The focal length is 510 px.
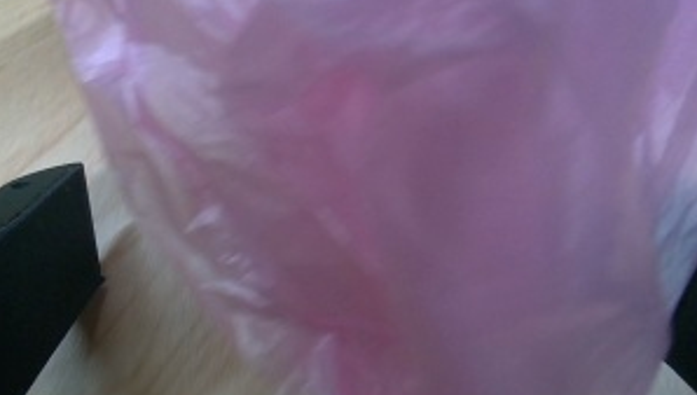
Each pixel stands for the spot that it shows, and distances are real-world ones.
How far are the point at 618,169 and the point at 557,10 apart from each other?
38 millimetres

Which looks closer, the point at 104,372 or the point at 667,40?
the point at 104,372

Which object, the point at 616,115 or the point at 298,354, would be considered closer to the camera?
the point at 298,354

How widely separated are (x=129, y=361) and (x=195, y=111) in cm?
4.8

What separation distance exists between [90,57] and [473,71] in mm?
79

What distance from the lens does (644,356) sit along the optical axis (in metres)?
0.086

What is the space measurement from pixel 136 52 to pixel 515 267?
83mm

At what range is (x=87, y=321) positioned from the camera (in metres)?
0.090

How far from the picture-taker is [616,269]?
3.40 inches

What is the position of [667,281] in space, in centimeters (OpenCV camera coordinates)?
(4.5, 1.2, 7.7)

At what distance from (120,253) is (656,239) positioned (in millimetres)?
88

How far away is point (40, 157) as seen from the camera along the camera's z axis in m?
0.101

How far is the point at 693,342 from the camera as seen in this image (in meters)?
0.074

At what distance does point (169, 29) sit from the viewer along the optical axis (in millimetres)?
102

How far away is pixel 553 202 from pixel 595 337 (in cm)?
2.4

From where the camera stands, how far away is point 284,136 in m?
0.095

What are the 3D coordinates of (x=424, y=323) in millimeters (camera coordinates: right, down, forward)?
(12, 21, 85)

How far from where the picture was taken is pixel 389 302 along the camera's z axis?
0.281ft

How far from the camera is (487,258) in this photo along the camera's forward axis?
0.090 metres

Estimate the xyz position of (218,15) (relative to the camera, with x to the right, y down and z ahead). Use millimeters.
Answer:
(-28, -39, 105)

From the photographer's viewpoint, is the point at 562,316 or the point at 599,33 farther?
the point at 599,33
